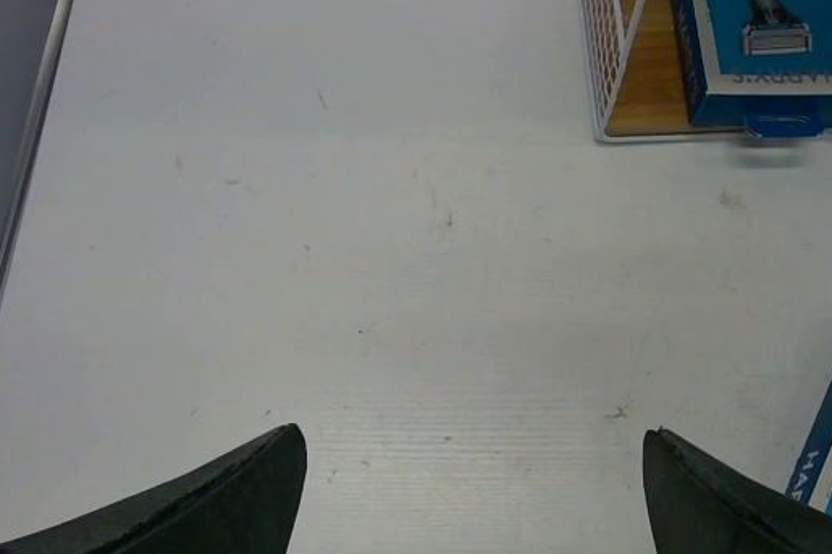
right of the claw: the blue pack seen at (771, 42)?
(A) Yes
(B) No
A
find the forward offset of the blue pack seen at (771, 42) from the fingertips along the gripper's axis
(A) 2.984 metres
(B) 1.460 metres
(C) 0.350 metres
(D) 0.715 metres
C
